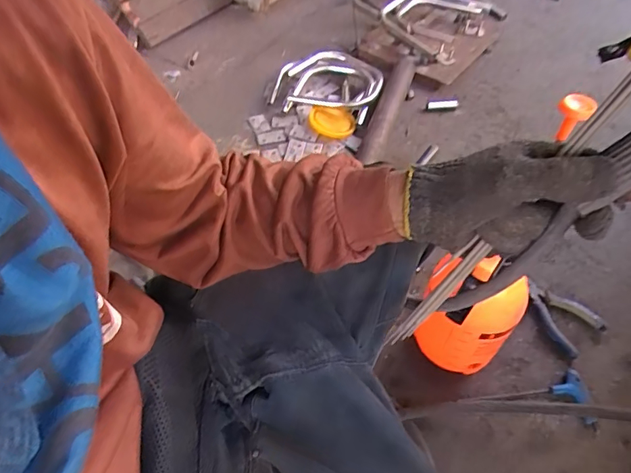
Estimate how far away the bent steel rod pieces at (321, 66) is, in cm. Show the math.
Endpoints: (275, 81), (381, 86)
True size ~ 27.2 cm
Apparent size = sqrt((381 - 275)**2 + (86 - 81)**2) = 106 px
Focal length ~ 460 px
Distance = focal length * true size / apparent size = 460 * 27.2 / 106 = 118.0 cm
